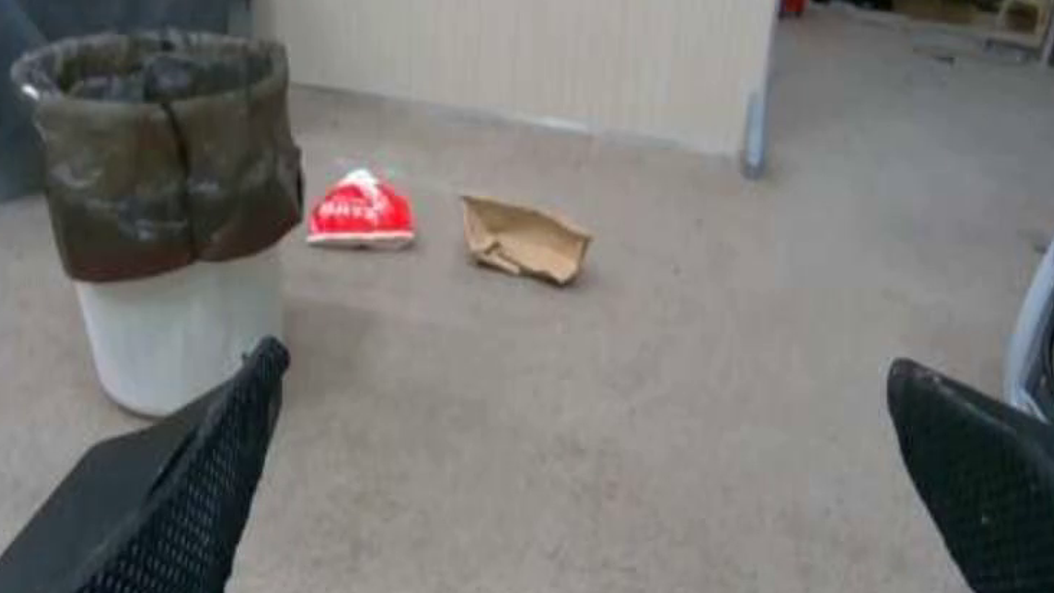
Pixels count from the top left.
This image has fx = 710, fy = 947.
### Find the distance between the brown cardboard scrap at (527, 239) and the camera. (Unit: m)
Looks like 1.034 m.

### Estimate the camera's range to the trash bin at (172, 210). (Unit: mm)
Depth: 628 mm.

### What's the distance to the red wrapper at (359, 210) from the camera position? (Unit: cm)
That's 106.7 cm.

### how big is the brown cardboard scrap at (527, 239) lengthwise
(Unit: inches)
It's 7.3 in long.

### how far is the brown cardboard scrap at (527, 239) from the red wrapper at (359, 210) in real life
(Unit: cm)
About 26.0 cm.

